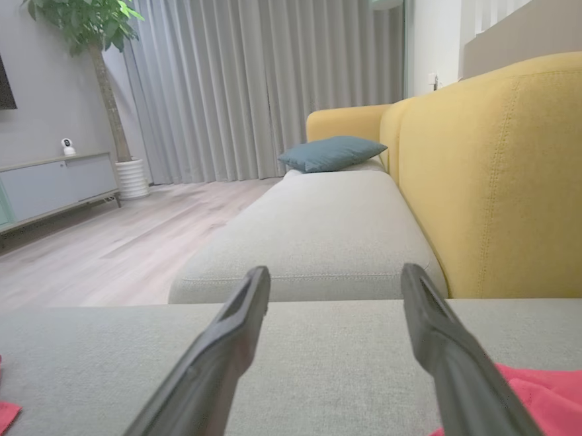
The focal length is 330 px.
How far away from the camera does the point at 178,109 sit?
3.969m

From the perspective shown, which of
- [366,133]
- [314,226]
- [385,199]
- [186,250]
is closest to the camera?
[314,226]

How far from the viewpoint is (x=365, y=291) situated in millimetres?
573

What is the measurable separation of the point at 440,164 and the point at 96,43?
3.512 metres

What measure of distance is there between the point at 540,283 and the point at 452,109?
37.5 centimetres

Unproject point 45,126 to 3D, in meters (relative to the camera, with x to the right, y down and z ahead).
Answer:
(-1.950, -0.725, 2.872)

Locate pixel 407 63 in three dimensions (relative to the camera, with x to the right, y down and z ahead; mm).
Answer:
(1113, -1477, 3127)

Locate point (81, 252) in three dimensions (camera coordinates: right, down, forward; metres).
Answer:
(-1.218, 0.204, 2.026)

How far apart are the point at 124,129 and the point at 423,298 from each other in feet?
13.798

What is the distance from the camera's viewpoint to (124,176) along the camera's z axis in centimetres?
339.0

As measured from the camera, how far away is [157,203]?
10.422 feet

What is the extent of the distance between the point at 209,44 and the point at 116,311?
149.74 inches

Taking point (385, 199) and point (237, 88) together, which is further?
point (237, 88)

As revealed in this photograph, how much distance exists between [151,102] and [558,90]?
4216 millimetres

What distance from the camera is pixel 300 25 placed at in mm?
3503

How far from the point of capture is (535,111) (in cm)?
41.5

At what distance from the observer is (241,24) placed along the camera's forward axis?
3.601 metres

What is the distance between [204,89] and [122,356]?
12.751 feet

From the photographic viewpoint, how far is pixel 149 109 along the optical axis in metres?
4.024

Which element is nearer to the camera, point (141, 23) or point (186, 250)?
point (186, 250)

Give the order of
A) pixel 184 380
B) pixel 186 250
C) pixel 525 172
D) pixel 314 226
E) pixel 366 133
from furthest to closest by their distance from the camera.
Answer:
pixel 366 133 → pixel 186 250 → pixel 314 226 → pixel 525 172 → pixel 184 380

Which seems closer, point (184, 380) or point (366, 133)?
point (184, 380)

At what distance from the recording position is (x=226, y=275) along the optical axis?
64.8cm
